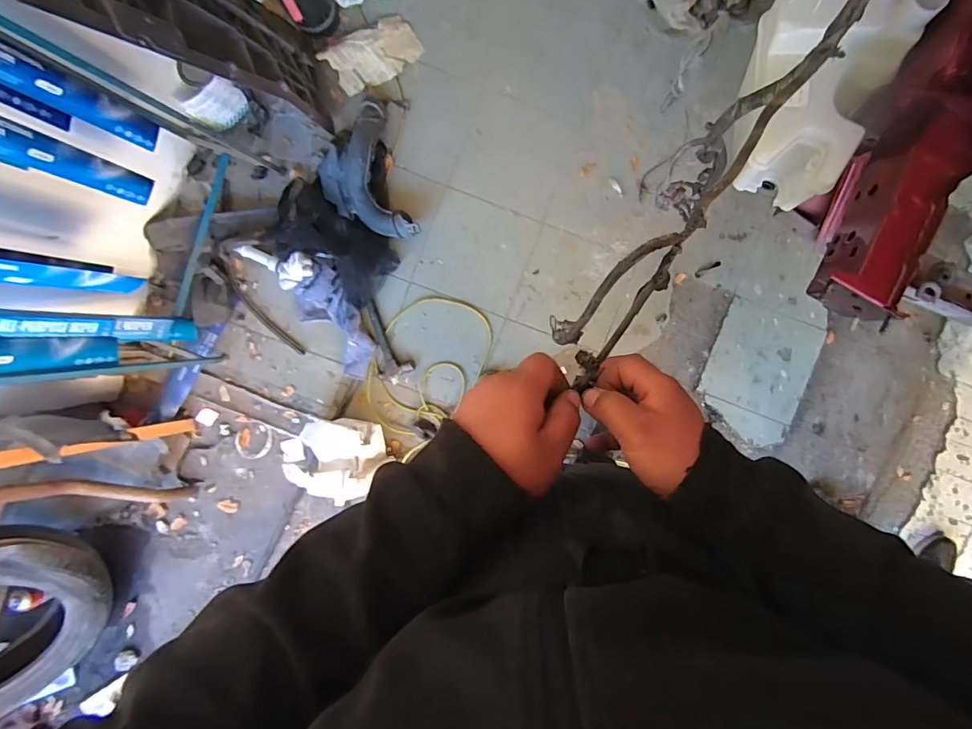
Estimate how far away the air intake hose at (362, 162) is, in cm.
132.4
